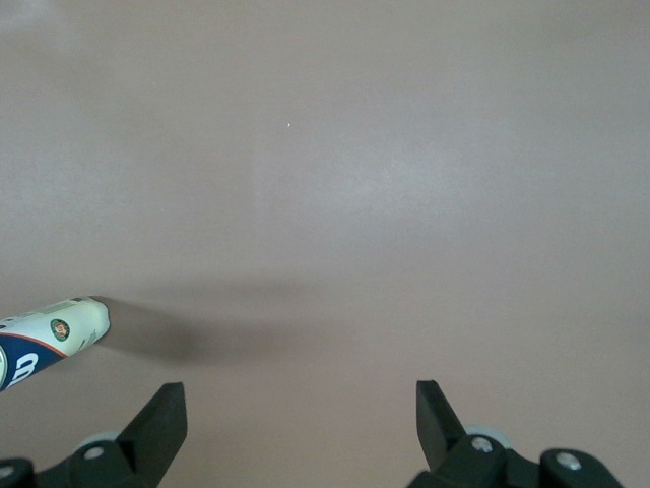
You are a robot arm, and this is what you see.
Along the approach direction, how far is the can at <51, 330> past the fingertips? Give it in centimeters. 27.7
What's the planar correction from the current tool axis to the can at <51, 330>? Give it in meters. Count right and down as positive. (-0.302, 0.070)
